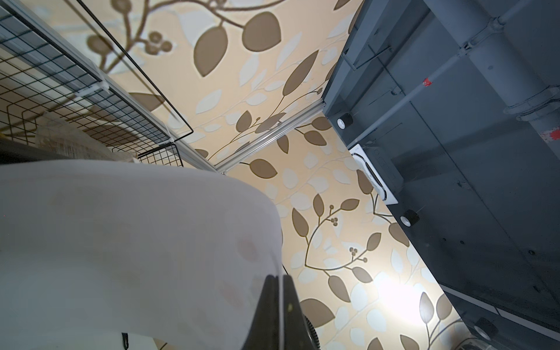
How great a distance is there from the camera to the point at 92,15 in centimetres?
20.6

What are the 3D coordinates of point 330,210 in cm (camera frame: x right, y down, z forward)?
(20.5, 13.6, 79.2)

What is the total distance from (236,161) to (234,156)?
0.020 meters

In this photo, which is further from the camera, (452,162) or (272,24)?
(452,162)

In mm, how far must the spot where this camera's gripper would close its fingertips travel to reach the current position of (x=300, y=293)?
738

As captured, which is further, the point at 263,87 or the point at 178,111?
the point at 263,87

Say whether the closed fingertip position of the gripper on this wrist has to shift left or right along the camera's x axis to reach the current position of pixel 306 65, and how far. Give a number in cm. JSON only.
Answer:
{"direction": "right", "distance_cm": 7.4}

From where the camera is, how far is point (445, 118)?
2503mm

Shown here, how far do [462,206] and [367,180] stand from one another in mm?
3087

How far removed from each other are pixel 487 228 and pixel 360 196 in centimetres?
322.0

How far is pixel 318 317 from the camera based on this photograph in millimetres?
721

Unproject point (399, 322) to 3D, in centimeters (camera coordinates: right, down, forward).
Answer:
(45.0, 52.0, 73.2)

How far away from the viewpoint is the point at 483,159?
7.762 ft

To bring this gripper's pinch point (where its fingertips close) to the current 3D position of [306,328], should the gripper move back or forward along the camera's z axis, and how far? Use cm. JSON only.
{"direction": "back", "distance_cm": 3.1}

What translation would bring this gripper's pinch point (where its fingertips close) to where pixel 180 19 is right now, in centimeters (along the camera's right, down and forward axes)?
(-13.1, -24.3, 16.4)

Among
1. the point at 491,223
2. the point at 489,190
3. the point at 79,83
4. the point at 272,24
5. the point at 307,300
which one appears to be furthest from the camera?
the point at 491,223

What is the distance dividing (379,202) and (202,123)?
0.726 m

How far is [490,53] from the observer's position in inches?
46.02

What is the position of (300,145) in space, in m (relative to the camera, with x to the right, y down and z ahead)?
(0.090, -0.117, 0.834)

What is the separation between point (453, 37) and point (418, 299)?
1.507m

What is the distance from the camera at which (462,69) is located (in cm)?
212.9

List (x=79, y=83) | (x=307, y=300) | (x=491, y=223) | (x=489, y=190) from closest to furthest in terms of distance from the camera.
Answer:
(x=79, y=83) → (x=307, y=300) → (x=489, y=190) → (x=491, y=223)

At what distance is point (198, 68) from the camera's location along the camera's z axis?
1.114 ft

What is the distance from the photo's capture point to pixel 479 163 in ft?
7.944

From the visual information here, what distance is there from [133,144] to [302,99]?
21.81 inches

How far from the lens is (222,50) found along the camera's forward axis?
33.7 centimetres

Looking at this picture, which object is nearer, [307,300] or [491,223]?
[307,300]
